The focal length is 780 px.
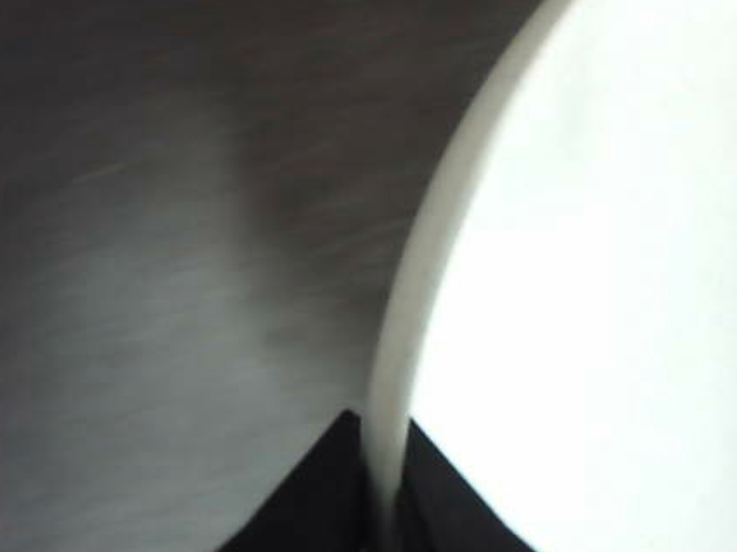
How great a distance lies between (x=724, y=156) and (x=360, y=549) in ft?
0.368

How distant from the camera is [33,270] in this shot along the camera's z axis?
16.8cm

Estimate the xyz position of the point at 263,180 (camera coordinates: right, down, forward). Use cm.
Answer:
(-2.5, -2.3, 18.6)

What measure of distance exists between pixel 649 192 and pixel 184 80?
0.101 metres

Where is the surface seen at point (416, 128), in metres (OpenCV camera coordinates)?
(0.012, -0.038, 0.202)

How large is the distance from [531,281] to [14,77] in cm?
11.0

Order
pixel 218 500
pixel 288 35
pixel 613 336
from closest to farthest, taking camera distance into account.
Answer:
pixel 613 336
pixel 288 35
pixel 218 500

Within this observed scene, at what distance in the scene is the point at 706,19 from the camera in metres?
0.141

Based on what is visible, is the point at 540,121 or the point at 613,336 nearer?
the point at 540,121

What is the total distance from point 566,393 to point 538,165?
0.048 m

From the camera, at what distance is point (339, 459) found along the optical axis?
105 mm

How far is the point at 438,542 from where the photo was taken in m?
0.084

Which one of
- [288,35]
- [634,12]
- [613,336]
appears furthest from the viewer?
[288,35]

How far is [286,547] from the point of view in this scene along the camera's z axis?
0.084 meters

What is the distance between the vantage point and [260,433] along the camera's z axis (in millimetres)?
202

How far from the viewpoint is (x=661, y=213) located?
15.8cm

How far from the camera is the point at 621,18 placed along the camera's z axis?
129 mm

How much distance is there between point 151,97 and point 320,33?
0.043m

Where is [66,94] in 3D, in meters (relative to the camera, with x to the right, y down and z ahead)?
(-0.062, -0.038, 0.162)

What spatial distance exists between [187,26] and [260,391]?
89mm

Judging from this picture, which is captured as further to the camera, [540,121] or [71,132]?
[71,132]

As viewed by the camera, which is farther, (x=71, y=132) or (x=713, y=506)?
(x=713, y=506)

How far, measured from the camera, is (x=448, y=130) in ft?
0.680
